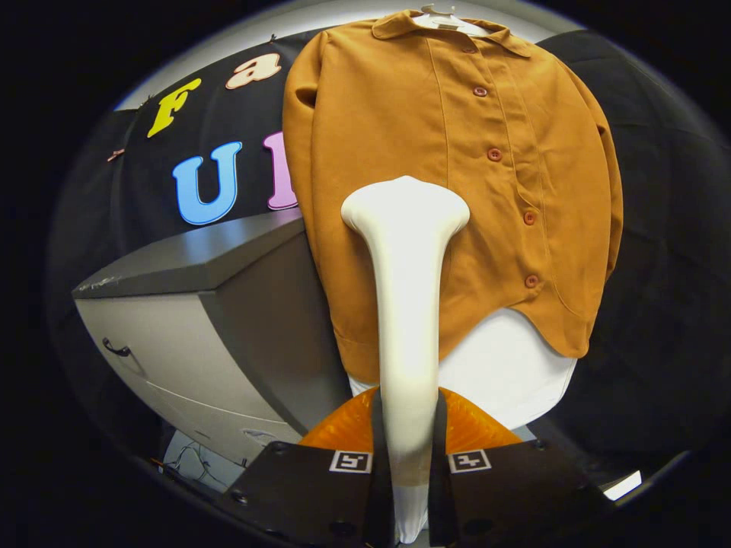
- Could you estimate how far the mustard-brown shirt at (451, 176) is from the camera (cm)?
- 22 cm.
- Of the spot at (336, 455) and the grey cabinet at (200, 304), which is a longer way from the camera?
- The grey cabinet at (200, 304).
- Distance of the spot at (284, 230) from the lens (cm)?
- 21 cm.
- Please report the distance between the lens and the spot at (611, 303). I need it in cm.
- 46 cm.
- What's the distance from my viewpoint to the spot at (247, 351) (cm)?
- 15 cm.
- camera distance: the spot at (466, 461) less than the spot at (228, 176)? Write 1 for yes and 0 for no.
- 1
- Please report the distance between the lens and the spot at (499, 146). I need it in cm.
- 21 cm.
